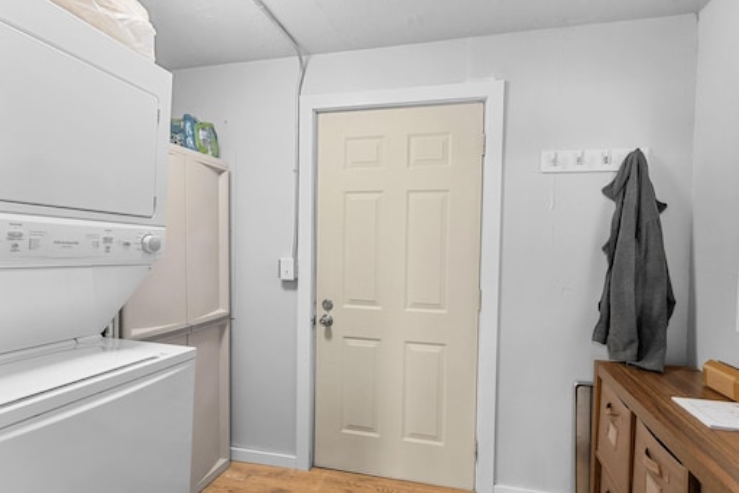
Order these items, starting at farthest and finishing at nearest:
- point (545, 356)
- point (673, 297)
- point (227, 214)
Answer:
point (227, 214), point (545, 356), point (673, 297)

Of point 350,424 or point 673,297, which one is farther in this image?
point 350,424

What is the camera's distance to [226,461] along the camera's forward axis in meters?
2.27

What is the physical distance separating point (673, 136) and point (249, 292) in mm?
2273

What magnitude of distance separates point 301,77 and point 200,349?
1.55m

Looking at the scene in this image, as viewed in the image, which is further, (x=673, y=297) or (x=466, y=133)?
(x=466, y=133)

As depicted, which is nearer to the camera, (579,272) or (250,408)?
(579,272)

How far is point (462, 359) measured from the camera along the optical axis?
1.99 meters

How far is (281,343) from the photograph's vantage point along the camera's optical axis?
7.42ft

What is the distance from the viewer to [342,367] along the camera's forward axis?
7.18ft

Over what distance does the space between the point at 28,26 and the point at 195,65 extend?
1.50 metres

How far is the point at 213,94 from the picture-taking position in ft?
7.70

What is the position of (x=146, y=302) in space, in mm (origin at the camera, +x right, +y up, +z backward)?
(-949, -244, -1741)

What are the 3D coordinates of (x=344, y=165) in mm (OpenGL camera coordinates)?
(-127, 438, -2157)

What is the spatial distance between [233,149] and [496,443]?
2.13 m

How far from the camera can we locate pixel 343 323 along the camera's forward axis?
2.18m

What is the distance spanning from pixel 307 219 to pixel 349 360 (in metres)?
0.82

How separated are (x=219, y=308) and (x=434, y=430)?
1354 mm

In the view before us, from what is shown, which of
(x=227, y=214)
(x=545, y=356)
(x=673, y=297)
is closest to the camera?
(x=673, y=297)

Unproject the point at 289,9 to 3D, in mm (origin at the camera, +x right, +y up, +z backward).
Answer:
(-346, 1048, -1784)

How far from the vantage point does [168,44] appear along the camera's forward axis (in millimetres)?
2118

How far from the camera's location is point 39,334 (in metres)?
1.15

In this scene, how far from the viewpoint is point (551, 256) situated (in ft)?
6.05
